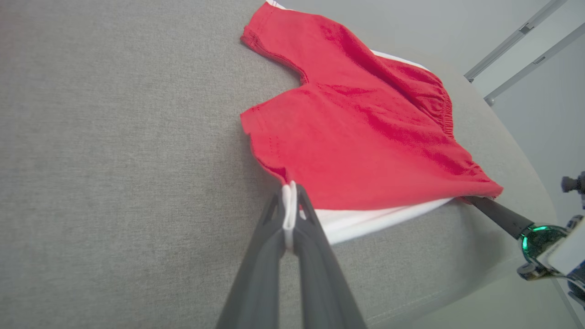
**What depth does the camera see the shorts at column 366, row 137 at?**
0.255 m.

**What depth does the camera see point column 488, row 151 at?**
0.396 m.

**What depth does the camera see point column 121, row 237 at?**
0.142 m.

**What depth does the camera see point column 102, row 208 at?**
0.143 m.

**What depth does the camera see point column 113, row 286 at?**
0.131 m.

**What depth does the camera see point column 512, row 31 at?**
0.808 m.

